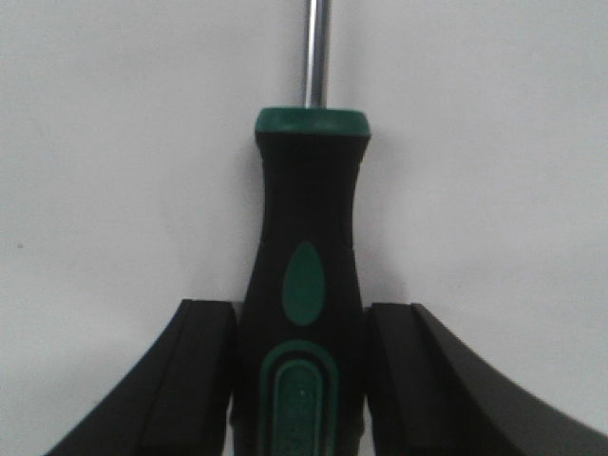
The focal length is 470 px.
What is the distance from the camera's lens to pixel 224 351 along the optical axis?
0.307 ft

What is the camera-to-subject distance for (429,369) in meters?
0.089

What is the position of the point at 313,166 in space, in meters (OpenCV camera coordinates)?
(0.002, -0.009, 0.097)

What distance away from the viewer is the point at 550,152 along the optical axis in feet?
0.385

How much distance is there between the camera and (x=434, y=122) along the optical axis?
11.6 cm

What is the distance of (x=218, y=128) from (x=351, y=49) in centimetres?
3.7

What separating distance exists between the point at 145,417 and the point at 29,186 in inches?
2.85

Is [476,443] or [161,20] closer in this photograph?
[476,443]

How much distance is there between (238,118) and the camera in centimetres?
11.5

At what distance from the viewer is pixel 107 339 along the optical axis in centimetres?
12.0

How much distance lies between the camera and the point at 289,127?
3.71 inches

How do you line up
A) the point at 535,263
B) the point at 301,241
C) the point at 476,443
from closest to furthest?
the point at 476,443 < the point at 301,241 < the point at 535,263

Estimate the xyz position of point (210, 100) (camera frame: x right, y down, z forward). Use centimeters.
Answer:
(-2.2, -2.7, 11.4)

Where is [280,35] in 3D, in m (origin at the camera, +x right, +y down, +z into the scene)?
(-0.005, -0.042, 0.112)

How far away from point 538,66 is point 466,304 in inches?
2.41

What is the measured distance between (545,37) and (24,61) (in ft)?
0.408

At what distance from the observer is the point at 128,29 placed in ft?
0.367

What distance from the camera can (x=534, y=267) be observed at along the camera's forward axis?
0.396 ft

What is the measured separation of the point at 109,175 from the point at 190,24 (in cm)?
4.1

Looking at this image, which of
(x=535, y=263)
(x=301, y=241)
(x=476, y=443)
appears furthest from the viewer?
(x=535, y=263)

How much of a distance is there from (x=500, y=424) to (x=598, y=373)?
0.270 ft

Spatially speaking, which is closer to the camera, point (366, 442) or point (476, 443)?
point (476, 443)

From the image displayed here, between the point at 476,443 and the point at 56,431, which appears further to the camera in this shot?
the point at 56,431
